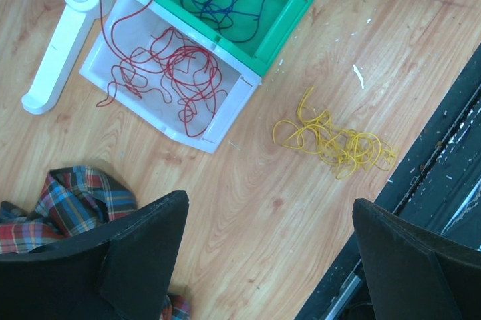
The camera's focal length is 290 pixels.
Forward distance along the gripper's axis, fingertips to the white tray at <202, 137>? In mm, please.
180 mm
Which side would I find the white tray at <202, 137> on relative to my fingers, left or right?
left
